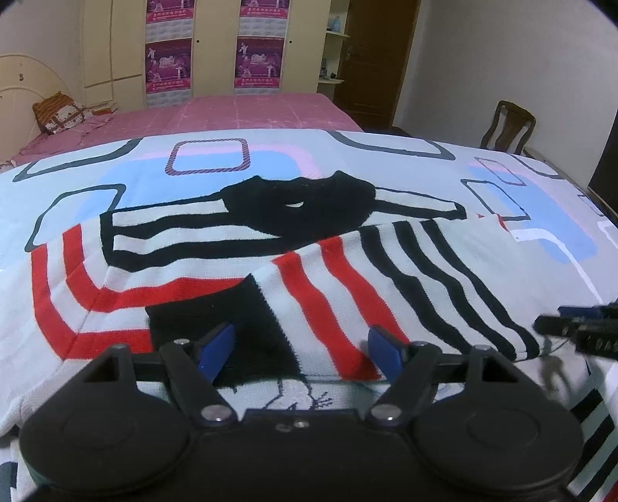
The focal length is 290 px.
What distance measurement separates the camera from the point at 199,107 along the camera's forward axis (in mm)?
1299

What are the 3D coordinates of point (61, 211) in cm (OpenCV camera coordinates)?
(-26.4, -5.5, 22.6)

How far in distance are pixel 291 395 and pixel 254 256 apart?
105 millimetres

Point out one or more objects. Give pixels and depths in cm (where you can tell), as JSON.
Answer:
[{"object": "small white sweater", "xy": [348, 278], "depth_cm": 19.4}, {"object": "bag", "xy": [58, 112]}, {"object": "patterned sheet", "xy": [155, 174], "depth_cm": 29.3}, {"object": "pink bed", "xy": [232, 116], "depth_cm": 118.5}, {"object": "wooden chair", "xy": [510, 128], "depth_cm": 159.6}]

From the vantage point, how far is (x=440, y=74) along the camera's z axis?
7.097 ft

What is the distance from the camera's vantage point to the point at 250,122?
1.118m

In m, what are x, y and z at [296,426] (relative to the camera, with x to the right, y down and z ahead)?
(-0.002, 0.036, 0.055)

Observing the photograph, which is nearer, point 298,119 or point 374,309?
point 374,309

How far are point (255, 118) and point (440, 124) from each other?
82.46 inches

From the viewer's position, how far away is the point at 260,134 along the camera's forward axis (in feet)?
1.346

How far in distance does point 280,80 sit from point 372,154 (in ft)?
6.918

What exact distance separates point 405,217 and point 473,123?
2482mm

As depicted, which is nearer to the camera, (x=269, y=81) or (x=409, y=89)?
(x=269, y=81)

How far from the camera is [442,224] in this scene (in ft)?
0.851

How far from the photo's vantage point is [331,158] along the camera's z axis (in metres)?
0.364

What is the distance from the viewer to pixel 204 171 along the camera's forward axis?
12.03 inches

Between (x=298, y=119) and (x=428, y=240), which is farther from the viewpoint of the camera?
(x=298, y=119)

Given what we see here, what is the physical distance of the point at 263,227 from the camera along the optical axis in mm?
234
